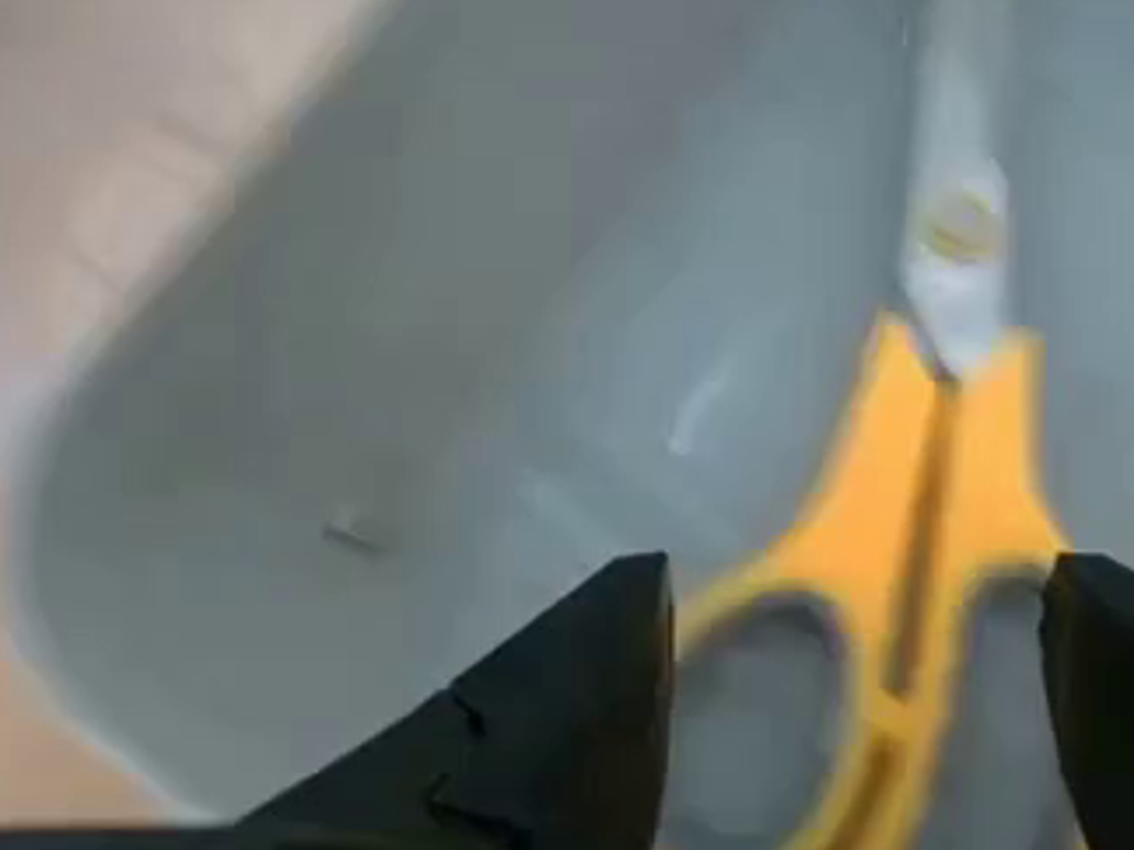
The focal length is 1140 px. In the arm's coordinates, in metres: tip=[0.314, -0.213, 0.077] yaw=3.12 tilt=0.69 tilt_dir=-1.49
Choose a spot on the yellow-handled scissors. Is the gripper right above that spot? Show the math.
Yellow-handled scissors: pixel (932, 571)
Going straight down, the gripper lands at: (847, 640)
Offset right in the image ≈ 0.013 m
Offset up in the image ≈ 0.010 m
Image right, in the arm's axes = (cos(yaw), sin(yaw)) = (cos(3.12), sin(3.12)) = (-1.000, 0.022)
Image up, in the arm's axes = (-sin(yaw), cos(yaw)) = (-0.022, -1.000)
Move = offset right × image right + offset up × image up = 0.013 × (-1.000, 0.022) + 0.010 × (-0.022, -1.000) = (-0.013, -0.010) m
New position = tip + move = (0.314, -0.213) + (-0.013, -0.010) = (0.301, -0.223) m
Distance to move = √((-0.013)² + (-0.010)²) = 0.016 m
Lined up (within 0.02 m)? 0.016 < 0.02, so yes
